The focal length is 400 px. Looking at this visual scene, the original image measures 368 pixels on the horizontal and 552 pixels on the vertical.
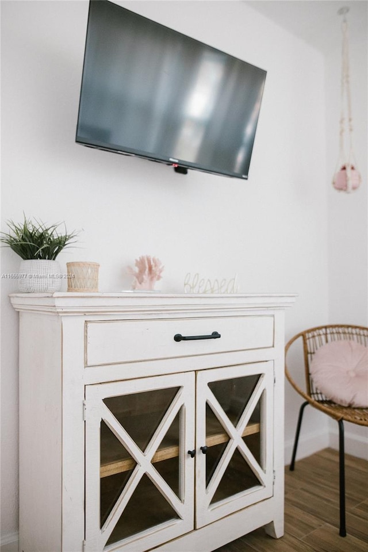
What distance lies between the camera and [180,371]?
1286mm

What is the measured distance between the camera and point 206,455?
1343mm

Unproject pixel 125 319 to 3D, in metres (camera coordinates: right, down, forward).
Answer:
(-0.17, 0.13, 1.18)

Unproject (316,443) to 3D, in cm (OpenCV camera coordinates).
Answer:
(80, 101, 242)

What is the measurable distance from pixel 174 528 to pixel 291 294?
2.99 ft

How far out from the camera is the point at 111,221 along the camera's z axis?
167cm

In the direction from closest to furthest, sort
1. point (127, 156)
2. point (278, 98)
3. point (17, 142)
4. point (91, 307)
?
point (91, 307)
point (17, 142)
point (127, 156)
point (278, 98)

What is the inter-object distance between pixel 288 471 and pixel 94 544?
4.40 ft

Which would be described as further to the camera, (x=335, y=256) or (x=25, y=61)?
(x=335, y=256)

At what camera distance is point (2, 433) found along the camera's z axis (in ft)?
4.52

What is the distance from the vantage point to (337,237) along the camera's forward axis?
8.34ft

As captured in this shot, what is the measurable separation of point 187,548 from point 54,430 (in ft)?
1.98

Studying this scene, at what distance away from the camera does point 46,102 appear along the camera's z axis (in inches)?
60.0

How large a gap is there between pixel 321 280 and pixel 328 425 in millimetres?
910

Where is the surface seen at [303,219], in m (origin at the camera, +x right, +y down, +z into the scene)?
(0.74, -0.35, 2.47)

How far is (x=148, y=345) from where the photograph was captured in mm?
1217

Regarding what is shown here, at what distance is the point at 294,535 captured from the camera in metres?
1.57

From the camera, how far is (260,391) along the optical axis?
1507 millimetres

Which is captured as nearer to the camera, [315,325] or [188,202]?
[188,202]

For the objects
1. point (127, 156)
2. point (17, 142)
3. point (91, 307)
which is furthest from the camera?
point (127, 156)

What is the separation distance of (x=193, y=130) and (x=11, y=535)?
165 cm

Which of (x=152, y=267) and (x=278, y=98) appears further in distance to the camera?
(x=278, y=98)

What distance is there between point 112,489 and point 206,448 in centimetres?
33
